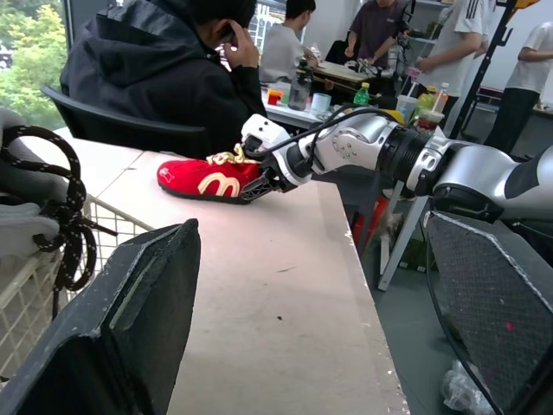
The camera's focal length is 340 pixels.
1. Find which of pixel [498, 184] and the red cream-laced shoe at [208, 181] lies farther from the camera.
red cream-laced shoe at [208, 181]
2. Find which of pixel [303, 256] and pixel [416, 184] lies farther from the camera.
pixel [303, 256]
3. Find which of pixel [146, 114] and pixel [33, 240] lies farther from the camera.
pixel [146, 114]
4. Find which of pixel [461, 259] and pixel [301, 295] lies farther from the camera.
pixel [301, 295]
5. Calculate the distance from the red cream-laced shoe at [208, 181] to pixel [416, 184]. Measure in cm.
28.3
